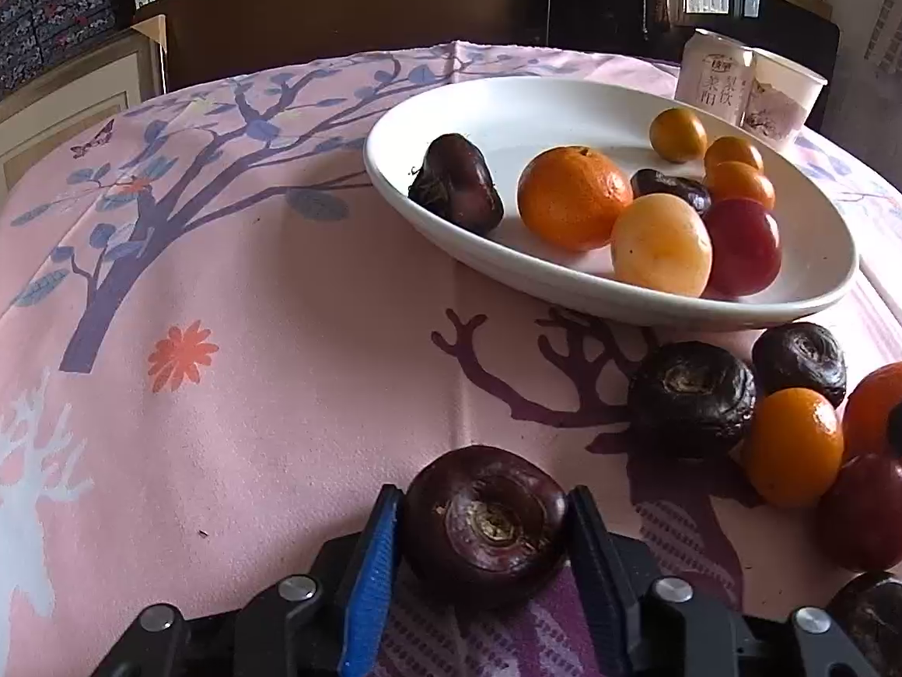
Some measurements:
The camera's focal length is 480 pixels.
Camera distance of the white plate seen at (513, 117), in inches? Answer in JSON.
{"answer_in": 10.9}
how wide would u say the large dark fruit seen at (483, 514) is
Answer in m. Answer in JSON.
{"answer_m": 0.037}
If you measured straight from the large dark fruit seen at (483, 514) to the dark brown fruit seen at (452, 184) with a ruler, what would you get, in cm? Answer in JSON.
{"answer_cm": 11.6}
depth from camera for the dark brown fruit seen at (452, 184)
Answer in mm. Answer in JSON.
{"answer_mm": 162}
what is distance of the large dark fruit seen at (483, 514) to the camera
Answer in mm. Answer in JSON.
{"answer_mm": 108}
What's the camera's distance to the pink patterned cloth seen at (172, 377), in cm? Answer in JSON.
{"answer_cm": 14.9}
